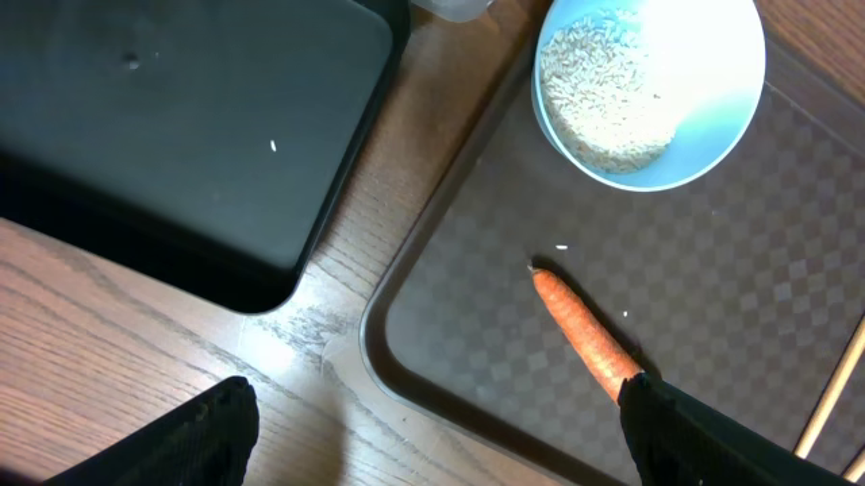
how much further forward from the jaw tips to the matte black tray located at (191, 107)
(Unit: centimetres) 18.5 centimeters
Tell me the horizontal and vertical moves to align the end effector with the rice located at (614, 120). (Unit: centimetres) right: 10.1 centimeters and up: 2.6 centimeters
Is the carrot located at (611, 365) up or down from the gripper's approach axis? down
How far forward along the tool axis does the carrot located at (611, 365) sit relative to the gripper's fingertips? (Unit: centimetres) 13.7 centimeters
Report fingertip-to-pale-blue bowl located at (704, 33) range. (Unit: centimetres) 25.3 centimeters
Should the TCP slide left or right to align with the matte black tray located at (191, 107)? left
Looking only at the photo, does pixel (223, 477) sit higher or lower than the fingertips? lower
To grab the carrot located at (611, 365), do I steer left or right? right
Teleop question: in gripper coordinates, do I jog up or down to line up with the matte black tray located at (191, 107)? up
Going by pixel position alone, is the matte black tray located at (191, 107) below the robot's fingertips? no
